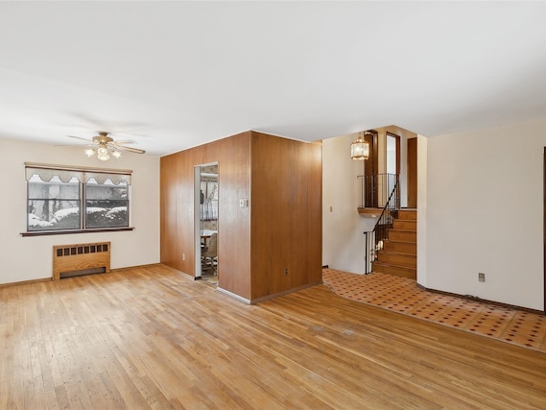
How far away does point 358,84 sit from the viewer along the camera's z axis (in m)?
2.69

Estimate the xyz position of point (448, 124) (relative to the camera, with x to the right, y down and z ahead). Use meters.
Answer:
(2.50, -1.15, 4.16)

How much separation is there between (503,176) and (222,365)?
15.0 ft

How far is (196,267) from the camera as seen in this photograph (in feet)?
18.6

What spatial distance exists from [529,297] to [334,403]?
362cm

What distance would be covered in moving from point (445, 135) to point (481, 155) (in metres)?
0.61

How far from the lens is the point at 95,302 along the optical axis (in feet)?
14.3

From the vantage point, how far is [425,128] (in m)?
4.37

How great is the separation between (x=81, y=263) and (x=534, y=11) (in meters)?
7.26

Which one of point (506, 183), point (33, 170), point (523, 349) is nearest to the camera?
point (523, 349)

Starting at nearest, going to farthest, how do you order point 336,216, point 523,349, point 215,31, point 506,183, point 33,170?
1. point 215,31
2. point 523,349
3. point 506,183
4. point 33,170
5. point 336,216

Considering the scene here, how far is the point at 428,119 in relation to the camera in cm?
388

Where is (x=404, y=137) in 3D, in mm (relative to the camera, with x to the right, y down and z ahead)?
(4357, -2235, 9662)

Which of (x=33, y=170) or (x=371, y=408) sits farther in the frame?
(x=33, y=170)

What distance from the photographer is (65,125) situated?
4.10m

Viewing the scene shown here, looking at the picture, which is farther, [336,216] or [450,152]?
[336,216]

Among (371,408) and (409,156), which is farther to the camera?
(409,156)

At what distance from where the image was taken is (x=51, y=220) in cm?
564

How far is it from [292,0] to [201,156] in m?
4.18

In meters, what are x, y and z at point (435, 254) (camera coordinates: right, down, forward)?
(2.74, 0.84, 4.94)

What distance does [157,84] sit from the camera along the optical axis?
271cm

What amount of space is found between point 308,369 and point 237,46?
277 cm

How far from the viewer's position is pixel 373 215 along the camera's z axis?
7957mm
